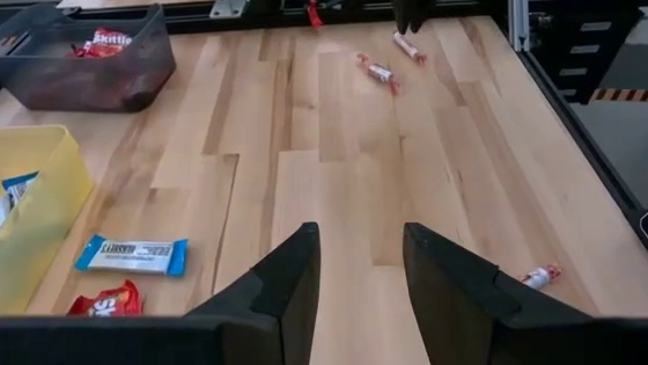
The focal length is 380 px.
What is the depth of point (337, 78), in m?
0.496
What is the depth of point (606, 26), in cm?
59.4
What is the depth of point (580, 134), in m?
0.402
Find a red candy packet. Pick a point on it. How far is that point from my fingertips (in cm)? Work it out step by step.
Where the fingertips would meet: at (363, 238), depth ~ 11.0 cm
Red candy packet: at (115, 303), depth ~ 29.3 cm
Forward = object depth - fingertip depth = 29.3 - 11.0 = 18.3 cm
Right of the fingertips ~ -17.9 cm
Down from the fingertips ~ 8.4 cm
Total distance = sqrt(forward**2 + right**2 + down**2) = sqrt(18.3**2 + (-17.9)**2 + 8.4**2) = 26.9 cm
